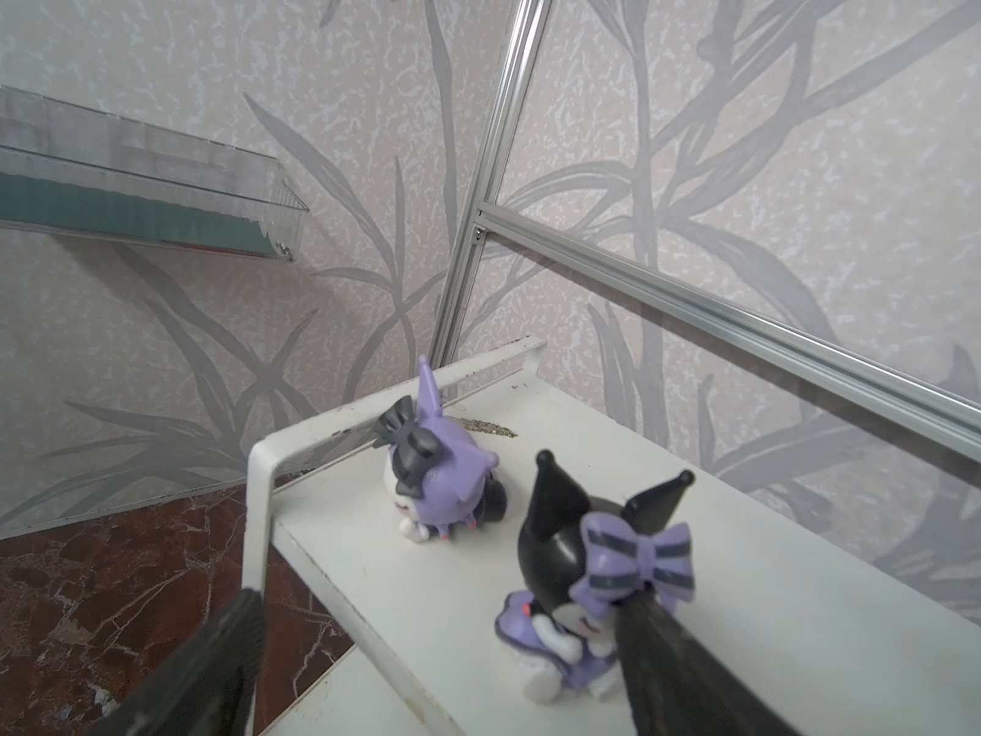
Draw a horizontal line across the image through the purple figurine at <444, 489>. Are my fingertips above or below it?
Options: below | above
below
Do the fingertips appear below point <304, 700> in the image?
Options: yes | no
no
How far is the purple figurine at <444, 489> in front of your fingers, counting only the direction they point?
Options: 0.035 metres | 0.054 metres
0.035 metres
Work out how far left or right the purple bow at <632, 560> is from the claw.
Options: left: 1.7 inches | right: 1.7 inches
right: 1.7 inches
